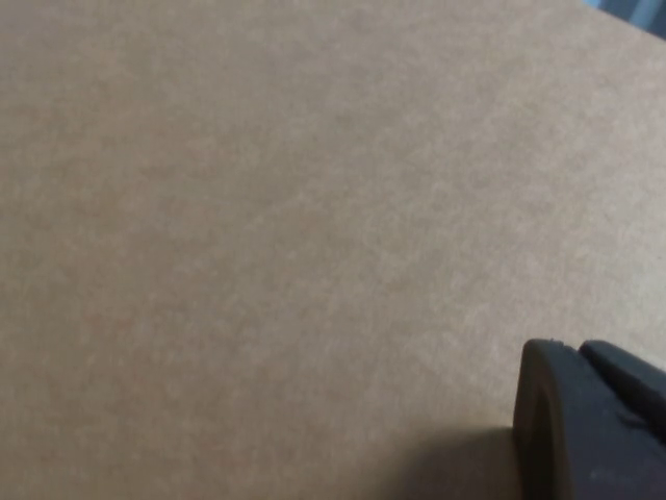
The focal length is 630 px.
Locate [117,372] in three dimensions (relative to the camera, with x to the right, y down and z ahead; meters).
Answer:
(-0.052, 0.028, 0.157)

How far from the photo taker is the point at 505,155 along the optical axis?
0.729ft

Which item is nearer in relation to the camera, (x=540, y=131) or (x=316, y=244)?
(x=316, y=244)

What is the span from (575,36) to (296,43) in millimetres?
121

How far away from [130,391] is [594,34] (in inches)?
9.36

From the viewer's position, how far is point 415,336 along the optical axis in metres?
0.174

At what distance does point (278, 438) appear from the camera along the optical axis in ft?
0.500

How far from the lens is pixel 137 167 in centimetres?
19.8

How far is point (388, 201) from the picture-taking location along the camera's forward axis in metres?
0.203

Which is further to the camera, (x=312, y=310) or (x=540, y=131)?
(x=540, y=131)

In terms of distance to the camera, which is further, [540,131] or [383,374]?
[540,131]

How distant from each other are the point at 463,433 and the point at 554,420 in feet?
0.253

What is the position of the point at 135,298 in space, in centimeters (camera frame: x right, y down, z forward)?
(-5.1, 1.1, 17.0)

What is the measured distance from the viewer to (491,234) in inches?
7.86

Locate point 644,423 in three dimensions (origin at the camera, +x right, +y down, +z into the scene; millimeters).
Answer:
(42, 22, 84)

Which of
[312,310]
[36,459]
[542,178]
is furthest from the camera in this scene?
[542,178]

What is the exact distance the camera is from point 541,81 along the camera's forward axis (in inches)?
9.82

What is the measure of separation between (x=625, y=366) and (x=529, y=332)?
7.7cm

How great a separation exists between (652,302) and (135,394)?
5.92 inches

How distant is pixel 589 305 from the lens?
0.188m

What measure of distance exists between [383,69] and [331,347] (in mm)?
124

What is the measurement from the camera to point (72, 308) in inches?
6.55

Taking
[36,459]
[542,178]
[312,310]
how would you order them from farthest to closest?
[542,178], [312,310], [36,459]
